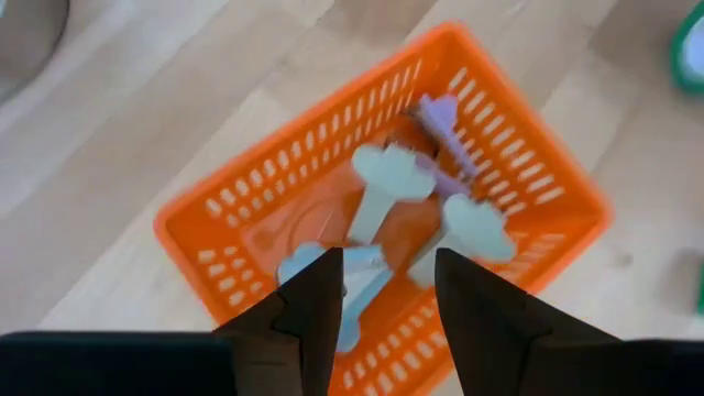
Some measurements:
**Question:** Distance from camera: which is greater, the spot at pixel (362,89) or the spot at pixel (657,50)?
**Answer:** the spot at pixel (657,50)

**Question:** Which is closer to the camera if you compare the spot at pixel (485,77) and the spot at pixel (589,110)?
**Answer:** the spot at pixel (485,77)

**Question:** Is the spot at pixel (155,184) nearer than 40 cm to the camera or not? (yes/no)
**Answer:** yes

